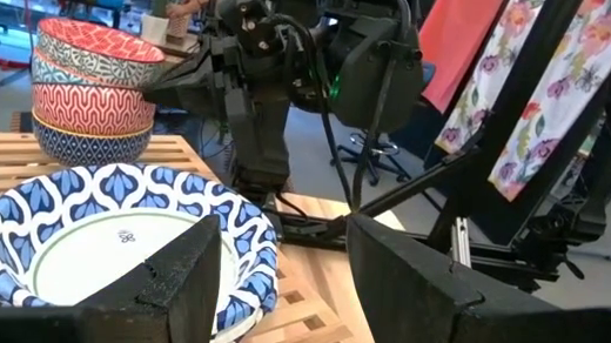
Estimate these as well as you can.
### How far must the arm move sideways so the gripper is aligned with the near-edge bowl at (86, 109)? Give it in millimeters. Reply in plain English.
With respect to the gripper tips, the lateral displacement of the near-edge bowl at (86, 109) is 162 mm left.

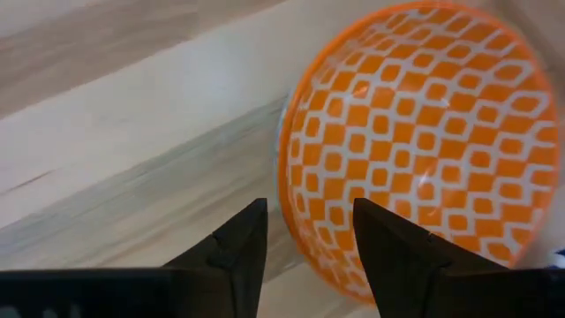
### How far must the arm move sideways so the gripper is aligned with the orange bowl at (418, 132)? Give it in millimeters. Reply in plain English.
With respect to the gripper tips, the lateral displacement of the orange bowl at (418, 132) is 64 mm right.

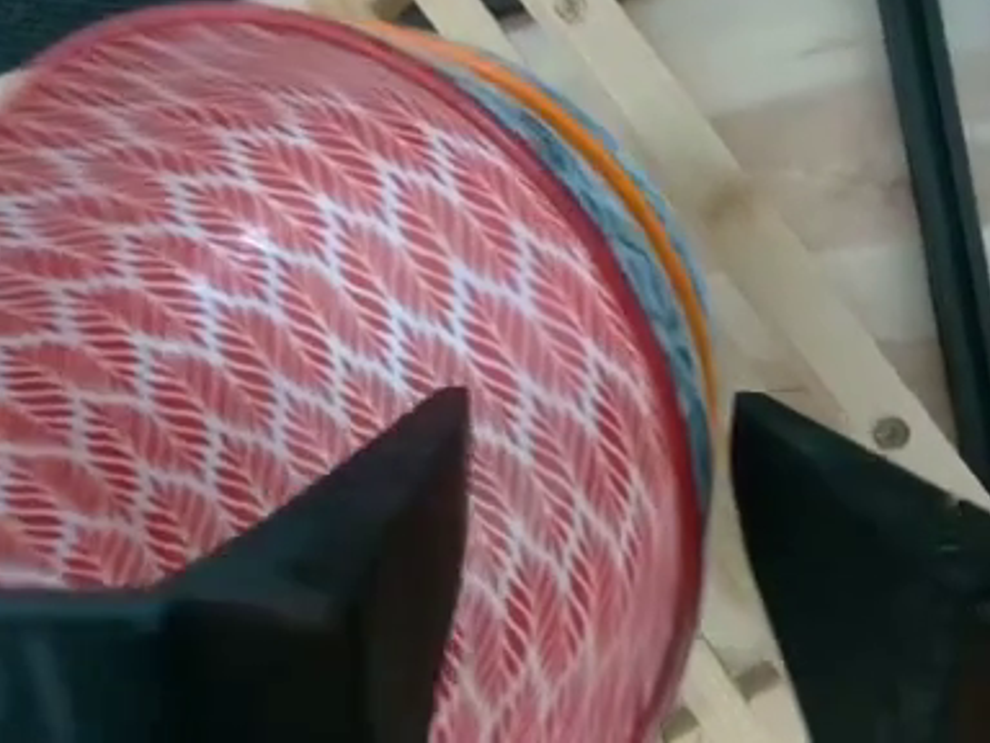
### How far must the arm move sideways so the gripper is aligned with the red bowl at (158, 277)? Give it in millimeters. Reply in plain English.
With respect to the gripper tips, the lateral displacement of the red bowl at (158, 277) is 71 mm left.

